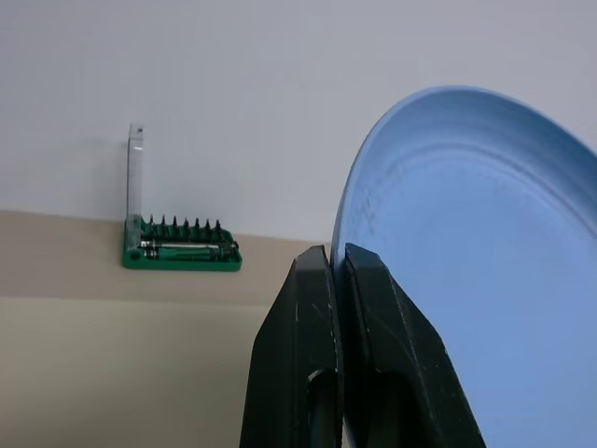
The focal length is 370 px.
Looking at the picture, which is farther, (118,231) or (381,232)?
(118,231)

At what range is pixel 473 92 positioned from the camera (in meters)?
0.158

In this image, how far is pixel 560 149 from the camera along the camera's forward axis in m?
0.179

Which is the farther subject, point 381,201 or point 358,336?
point 381,201

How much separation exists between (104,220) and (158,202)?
8.2 centimetres

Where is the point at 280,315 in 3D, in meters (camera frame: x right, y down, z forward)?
(-0.003, 0.017, 0.070)

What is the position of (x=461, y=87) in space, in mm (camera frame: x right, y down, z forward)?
(69, -59, 154)

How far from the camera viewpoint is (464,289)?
0.456 feet

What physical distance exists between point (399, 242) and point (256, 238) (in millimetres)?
519

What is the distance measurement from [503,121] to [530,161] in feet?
0.087

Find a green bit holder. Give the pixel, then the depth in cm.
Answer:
(182, 253), 49.8 cm

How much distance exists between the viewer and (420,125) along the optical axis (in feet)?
0.486

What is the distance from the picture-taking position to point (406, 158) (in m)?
0.145

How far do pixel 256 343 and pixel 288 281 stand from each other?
0.052ft

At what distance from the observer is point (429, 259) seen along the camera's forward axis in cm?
13.8

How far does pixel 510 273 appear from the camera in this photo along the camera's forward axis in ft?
0.510

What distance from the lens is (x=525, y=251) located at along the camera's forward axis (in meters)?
0.166

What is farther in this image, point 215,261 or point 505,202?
point 215,261
